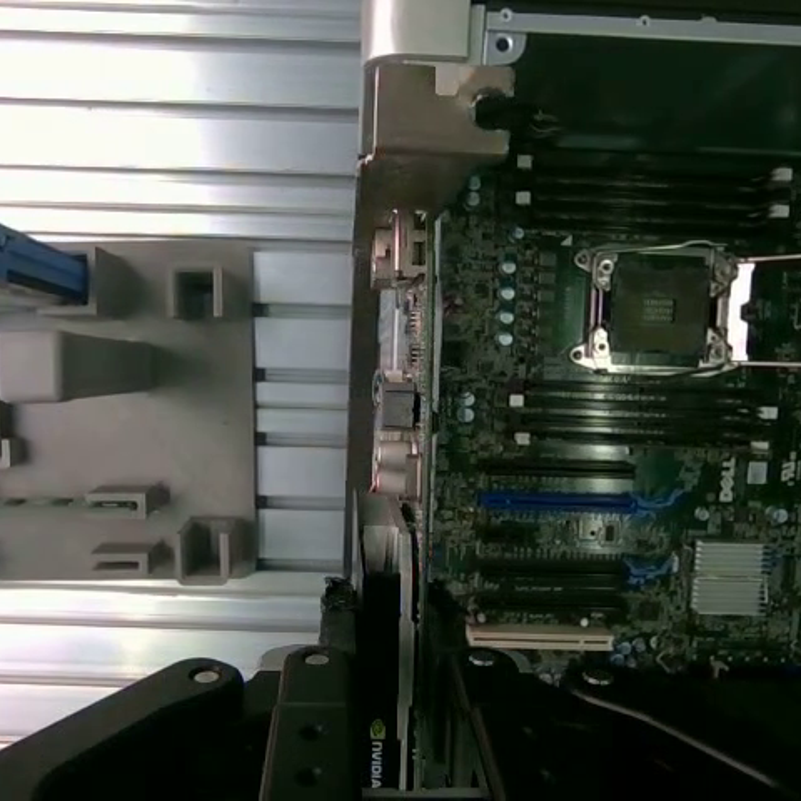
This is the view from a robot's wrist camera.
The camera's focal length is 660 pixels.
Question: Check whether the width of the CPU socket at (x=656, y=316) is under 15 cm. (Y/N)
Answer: Y.

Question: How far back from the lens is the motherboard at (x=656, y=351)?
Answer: Measured from the camera, the motherboard at (x=656, y=351) is 38.7 cm away.

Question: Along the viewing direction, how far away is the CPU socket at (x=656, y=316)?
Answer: The distance from the camera to the CPU socket at (x=656, y=316) is 38.5 cm.

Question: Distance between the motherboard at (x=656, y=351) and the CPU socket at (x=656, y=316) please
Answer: A straight line from the motherboard at (x=656, y=351) to the CPU socket at (x=656, y=316) would be 2.1 cm long.

